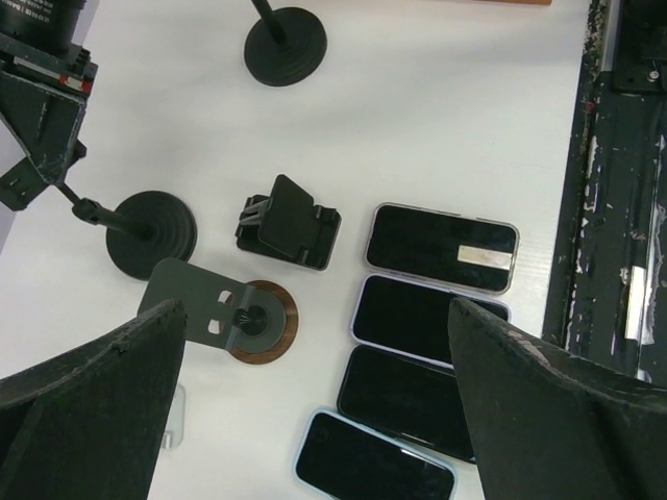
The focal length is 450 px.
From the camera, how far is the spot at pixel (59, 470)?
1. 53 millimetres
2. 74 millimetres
2. 74 millimetres
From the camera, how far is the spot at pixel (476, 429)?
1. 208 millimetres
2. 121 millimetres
2. 121 millimetres
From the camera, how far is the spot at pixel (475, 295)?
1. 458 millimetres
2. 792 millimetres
1. 458 millimetres
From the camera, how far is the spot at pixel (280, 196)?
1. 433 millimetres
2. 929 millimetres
1. 433 millimetres
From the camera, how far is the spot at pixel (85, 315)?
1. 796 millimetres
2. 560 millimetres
2. 560 millimetres
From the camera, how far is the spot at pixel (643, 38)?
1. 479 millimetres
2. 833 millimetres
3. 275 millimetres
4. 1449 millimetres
1. 479 millimetres
